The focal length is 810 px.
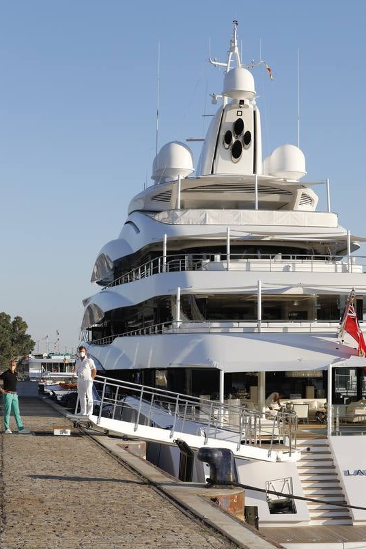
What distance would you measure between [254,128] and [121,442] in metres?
20.5

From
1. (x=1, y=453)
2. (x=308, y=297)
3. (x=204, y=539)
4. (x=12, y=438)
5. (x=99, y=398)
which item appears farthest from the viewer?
(x=99, y=398)

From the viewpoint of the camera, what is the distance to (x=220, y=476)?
12.1 meters

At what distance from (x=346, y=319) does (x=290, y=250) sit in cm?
809

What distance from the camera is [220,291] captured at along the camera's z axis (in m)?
23.7

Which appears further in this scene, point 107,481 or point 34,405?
point 34,405

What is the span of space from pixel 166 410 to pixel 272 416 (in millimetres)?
5516

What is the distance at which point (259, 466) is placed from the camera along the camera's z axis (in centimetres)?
1745

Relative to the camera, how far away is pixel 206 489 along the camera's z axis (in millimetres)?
11705

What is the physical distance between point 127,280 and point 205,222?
8.64 metres

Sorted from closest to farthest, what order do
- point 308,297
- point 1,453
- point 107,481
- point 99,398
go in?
point 107,481, point 1,453, point 308,297, point 99,398

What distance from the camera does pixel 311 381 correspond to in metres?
25.9

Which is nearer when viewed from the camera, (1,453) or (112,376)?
(1,453)

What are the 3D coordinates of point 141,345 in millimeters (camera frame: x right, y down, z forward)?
(-1308, 2202, 25240)

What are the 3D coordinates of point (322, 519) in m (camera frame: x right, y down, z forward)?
(2.93, 5.14, 16.97)

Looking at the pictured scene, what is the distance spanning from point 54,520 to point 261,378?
13.5m

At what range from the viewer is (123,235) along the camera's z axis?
32582 mm

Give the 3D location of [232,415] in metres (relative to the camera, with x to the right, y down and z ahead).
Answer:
(1.22, 3.47, 19.91)

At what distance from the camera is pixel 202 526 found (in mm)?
8903

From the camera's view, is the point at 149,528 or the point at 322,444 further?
the point at 322,444

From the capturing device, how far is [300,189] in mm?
31133

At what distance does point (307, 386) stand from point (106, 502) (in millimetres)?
16133

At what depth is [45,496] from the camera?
34.1 feet
